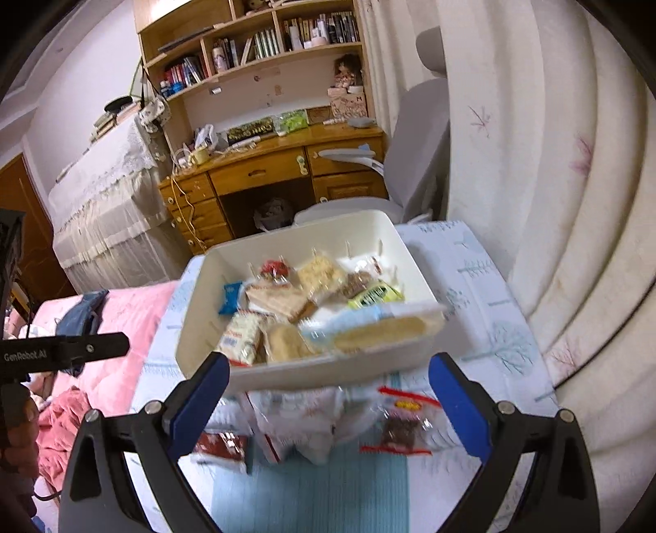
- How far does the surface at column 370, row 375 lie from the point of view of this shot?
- 0.285 meters
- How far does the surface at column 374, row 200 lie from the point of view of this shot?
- 1.006 meters
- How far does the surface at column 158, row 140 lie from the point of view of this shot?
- 1.058 meters
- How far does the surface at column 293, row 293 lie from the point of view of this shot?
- 0.395 meters
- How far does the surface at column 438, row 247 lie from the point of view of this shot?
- 0.453 meters
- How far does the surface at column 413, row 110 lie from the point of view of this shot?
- 0.618 meters
